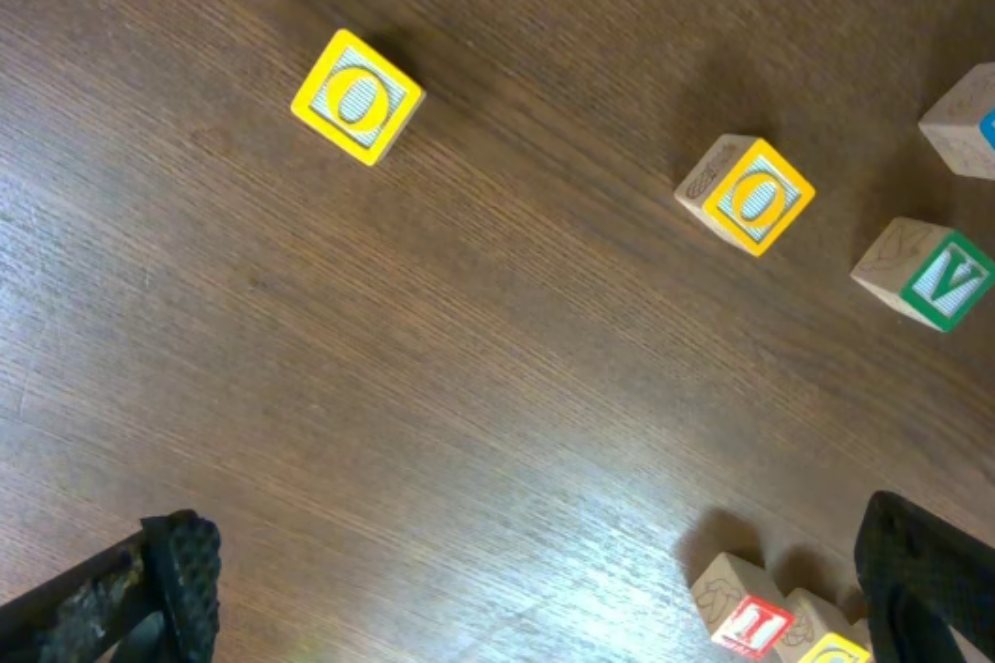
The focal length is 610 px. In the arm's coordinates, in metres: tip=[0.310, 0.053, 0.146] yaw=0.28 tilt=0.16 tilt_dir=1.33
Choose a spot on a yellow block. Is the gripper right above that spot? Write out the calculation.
Yellow block: pixel (763, 196)
Where the gripper would land: (485, 287)
Gap right in the image ≈ 0.096 m
Gap up in the image ≈ 0.040 m
Image right, in the arm's axes = (cos(yaw), sin(yaw)) = (cos(0.28), sin(0.28)) = (0.961, 0.276)
Image up, in the arm's axes = (-sin(yaw), cos(yaw)) = (-0.276, 0.961)
Move = gap right * image right + gap up * image up = 0.096 * (0.961, 0.276) + 0.040 * (-0.276, 0.961) = (0.081, 0.065) m
Goal = tip + move = (0.310, 0.053) + (0.081, 0.065) = (0.391, 0.118) m
Distance to move = sqrt(0.081^2 + 0.065^2) = 0.104 m
Lined up (within 0.02 m)? 0.104 >= 0.02, so no
